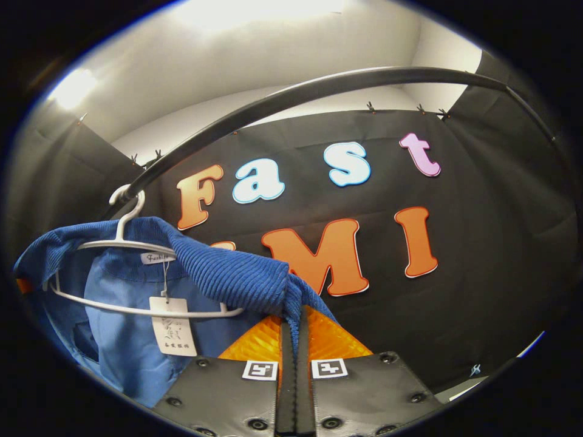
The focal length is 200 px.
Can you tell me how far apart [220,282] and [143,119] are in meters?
3.031

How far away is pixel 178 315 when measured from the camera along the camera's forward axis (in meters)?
0.160

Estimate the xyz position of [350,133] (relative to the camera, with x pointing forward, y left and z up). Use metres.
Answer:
(0.864, -0.295, 0.485)

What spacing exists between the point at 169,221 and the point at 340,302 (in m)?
0.900

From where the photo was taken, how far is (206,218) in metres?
0.822

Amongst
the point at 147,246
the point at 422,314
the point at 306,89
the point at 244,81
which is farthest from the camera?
the point at 244,81

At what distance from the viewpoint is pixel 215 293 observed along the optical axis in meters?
0.109

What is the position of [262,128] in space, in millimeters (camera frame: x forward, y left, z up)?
(999, 164, 584)

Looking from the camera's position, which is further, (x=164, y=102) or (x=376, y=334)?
(x=164, y=102)

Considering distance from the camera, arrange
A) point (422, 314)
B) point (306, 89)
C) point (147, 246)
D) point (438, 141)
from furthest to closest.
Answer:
point (438, 141) → point (422, 314) → point (147, 246) → point (306, 89)

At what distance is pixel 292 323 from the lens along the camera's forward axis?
3.96 inches

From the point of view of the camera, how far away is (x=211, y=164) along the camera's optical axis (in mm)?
958

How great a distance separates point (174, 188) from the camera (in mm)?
933

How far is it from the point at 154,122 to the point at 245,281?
266.9 centimetres

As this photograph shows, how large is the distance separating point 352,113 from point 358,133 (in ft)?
0.664

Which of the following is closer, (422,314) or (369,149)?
(422,314)

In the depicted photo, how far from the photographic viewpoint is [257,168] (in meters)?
0.885

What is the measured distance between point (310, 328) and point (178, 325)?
6.23 inches

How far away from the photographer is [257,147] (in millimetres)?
944

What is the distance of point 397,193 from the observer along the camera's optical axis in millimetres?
708

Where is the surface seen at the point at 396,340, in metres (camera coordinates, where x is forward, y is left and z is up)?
(0.543, -0.423, -0.549)

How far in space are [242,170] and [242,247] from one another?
424 millimetres
